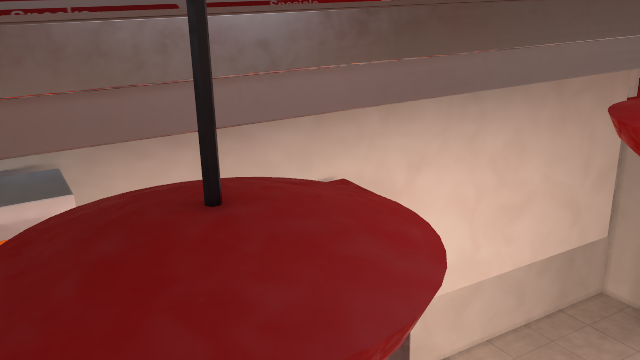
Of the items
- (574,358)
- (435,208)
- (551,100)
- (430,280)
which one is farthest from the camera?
(574,358)

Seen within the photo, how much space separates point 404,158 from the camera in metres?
3.34

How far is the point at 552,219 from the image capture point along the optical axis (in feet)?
13.74

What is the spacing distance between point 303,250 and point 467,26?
2.06m

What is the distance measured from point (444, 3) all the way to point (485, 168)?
1697 millimetres

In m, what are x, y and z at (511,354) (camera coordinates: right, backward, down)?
(1.529, -4.664, 1.393)

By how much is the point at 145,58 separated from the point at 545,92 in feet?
9.46

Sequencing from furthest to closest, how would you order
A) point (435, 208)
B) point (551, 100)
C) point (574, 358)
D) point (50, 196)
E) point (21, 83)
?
point (574, 358) → point (551, 100) → point (435, 208) → point (50, 196) → point (21, 83)

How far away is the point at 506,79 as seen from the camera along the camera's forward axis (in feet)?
8.71

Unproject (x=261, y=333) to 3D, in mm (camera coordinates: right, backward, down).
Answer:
(-37, -368, 97)

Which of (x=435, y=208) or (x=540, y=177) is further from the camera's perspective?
(x=540, y=177)

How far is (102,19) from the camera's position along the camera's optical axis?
1626 millimetres

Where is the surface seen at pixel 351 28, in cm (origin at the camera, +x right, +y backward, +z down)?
(11.0, -203.5, -52.8)

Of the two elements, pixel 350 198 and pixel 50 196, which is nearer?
pixel 350 198

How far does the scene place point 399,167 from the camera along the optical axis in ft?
10.94

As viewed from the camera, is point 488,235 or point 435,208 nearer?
point 435,208

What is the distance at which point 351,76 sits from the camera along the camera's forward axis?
2229 mm

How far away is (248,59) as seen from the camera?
6.143 ft

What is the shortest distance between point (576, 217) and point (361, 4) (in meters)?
2.86

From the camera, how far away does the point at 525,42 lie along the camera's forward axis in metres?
2.48

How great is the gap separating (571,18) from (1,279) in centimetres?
265.8

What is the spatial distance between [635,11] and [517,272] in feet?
8.42

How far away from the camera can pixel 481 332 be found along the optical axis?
15.729ft
